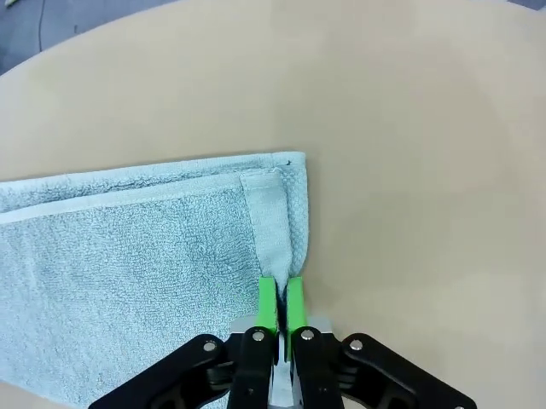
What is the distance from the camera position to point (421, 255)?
149mm

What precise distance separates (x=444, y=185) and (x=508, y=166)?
4.6cm

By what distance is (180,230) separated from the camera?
0.474 feet

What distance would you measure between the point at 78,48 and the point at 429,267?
248mm

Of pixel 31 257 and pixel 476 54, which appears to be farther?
pixel 31 257

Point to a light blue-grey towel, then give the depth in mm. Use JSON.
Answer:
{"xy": [145, 255], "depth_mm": 148}

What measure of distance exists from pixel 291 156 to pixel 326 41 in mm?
64

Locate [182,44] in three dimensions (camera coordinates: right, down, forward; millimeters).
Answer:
(-49, -90, 146)

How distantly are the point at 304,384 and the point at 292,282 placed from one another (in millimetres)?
60

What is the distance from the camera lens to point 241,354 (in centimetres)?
8.9

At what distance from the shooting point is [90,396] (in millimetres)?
168

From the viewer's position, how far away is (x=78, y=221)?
0.488 ft

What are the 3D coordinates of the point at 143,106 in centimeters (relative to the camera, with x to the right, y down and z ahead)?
(-7.1, -5.7, 15.1)

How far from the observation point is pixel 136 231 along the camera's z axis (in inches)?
5.77

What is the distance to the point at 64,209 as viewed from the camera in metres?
0.149

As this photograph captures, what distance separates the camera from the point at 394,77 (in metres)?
0.139
